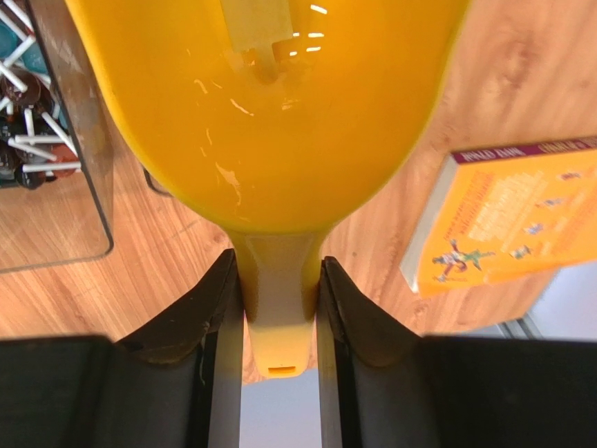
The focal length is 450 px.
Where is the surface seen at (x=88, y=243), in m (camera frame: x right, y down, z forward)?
(-0.131, 0.012, 0.273)

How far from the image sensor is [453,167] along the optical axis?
0.293 metres

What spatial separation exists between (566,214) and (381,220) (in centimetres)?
15.4

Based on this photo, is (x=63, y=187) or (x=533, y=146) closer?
(x=63, y=187)

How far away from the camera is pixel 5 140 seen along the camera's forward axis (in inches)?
7.65

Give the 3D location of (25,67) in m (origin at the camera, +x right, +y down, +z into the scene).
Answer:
(-0.112, -0.064, 0.176)

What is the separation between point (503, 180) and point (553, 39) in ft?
0.313

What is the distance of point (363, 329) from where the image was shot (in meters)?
0.084

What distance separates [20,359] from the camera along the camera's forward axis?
0.107ft

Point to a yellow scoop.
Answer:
[273, 100]

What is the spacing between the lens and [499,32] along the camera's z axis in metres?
0.234

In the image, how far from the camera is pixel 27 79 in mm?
178

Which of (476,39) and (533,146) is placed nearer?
(476,39)

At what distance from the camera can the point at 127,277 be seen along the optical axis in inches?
12.19

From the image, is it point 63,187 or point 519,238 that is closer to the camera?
point 63,187

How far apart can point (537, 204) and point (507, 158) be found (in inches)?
2.62

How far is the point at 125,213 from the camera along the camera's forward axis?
10.42 inches

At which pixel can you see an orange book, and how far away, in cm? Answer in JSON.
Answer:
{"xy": [544, 204], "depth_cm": 34.1}

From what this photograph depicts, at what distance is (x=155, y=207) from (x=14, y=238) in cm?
8.3
